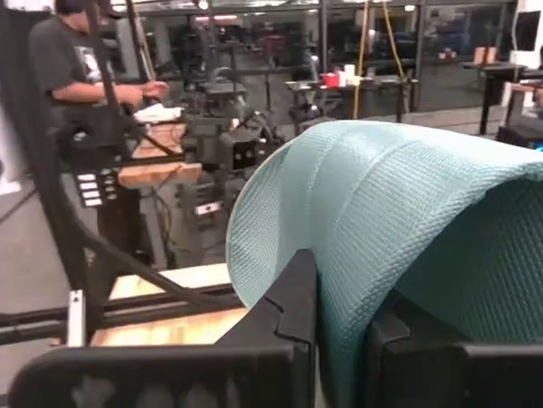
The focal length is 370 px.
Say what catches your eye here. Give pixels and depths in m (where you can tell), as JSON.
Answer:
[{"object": "teal slide", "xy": [338, 297], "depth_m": 0.081}, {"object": "person", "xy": [82, 68]}]

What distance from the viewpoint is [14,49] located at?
1.942 ft

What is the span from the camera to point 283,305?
0.233ft

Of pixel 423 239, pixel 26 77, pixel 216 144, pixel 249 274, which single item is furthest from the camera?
pixel 26 77

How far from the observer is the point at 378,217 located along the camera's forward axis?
82 mm

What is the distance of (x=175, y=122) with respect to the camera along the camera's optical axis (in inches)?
88.21

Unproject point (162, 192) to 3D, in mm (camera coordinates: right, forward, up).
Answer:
(-543, 1882, 60)

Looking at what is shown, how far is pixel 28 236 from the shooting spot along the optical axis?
310.1 cm

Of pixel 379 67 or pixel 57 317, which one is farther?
pixel 379 67

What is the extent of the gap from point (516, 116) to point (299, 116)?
8.349ft

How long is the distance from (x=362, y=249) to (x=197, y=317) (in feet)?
2.600

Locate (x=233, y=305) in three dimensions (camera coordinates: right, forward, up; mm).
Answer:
(-83, 830, -226)

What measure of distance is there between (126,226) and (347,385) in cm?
213.8

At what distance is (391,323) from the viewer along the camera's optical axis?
0.208 ft

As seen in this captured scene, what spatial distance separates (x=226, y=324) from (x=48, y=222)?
0.395 metres

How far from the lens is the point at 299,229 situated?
0.125m

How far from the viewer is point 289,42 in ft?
15.718

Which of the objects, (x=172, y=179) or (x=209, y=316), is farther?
(x=172, y=179)
